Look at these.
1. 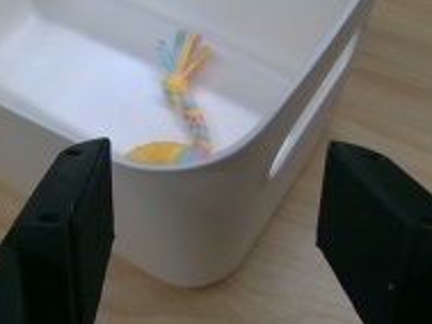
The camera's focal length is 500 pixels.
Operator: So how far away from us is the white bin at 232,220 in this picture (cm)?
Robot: Its depth is about 19.2 centimetres.
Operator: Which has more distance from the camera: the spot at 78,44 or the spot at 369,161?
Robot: Probably the spot at 78,44.
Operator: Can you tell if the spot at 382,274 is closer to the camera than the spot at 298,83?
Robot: yes
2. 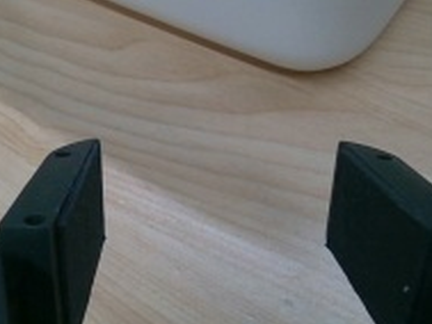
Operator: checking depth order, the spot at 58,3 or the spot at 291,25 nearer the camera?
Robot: That would be the spot at 291,25.
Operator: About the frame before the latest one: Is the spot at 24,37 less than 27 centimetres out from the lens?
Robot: no
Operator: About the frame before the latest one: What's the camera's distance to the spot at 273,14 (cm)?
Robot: It's about 31.5 centimetres away.
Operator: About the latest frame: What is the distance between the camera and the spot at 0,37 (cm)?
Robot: I'd say 26.3 centimetres.
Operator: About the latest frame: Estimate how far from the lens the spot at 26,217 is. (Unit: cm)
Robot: About 7.4 centimetres from the camera.
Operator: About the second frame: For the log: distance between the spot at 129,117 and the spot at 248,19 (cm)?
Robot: About 6.7 centimetres apart.
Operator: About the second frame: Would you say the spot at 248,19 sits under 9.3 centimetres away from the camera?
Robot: no
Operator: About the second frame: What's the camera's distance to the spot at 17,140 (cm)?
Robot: Its depth is about 22.3 centimetres.
